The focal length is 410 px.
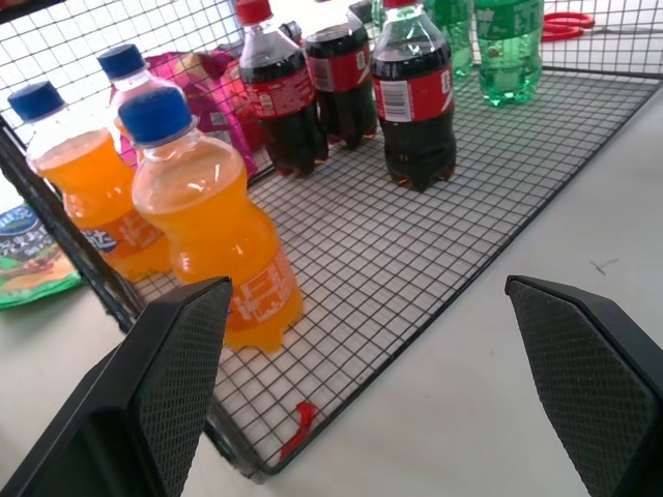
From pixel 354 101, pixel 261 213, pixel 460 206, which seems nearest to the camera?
pixel 261 213

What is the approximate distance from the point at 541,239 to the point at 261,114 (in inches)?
9.85

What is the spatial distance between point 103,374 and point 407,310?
8.29 inches

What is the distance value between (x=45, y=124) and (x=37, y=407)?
19.0 centimetres

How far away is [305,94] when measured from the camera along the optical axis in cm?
35.7

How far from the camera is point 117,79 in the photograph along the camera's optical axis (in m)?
0.283

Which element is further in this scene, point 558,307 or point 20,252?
point 20,252

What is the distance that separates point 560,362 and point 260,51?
1.090 feet

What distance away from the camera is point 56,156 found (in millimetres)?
268

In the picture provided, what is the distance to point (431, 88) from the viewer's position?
0.287 metres

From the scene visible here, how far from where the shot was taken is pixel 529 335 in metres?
0.095

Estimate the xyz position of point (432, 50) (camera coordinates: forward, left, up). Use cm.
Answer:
(27.9, -7.2, 14.0)

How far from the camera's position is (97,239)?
309mm

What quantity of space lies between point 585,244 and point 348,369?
0.171 meters

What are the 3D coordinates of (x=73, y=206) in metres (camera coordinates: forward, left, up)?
(0.294, 0.186, 0.033)

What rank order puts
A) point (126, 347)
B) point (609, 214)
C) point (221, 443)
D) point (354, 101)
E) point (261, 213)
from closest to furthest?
point (126, 347) → point (221, 443) → point (261, 213) → point (609, 214) → point (354, 101)

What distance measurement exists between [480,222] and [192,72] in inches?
13.18

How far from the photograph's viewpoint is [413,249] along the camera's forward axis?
294 millimetres

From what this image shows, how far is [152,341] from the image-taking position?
0.222 ft

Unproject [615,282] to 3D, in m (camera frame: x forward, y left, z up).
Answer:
(0.230, -0.165, -0.017)

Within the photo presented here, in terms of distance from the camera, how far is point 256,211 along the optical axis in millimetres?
219

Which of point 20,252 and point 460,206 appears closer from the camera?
point 460,206
